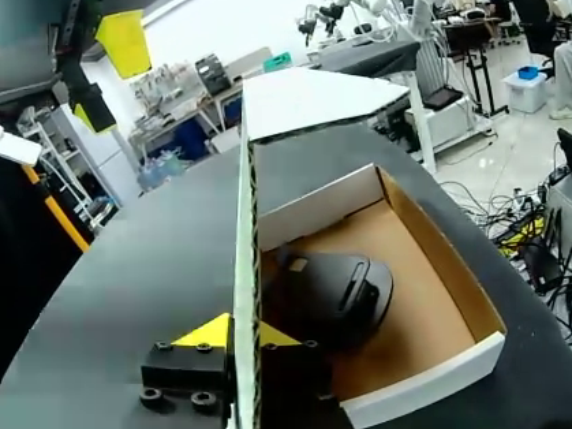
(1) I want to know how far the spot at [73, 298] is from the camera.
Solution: 39.5 cm
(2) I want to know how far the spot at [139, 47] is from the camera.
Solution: 12.6 cm
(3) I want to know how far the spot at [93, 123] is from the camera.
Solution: 18.5 cm
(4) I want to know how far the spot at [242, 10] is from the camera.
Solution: 378.7 cm
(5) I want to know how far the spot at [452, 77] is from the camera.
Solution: 165.6 cm
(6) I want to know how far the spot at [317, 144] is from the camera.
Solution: 48.6 cm
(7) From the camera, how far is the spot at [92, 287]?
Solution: 39.6 cm
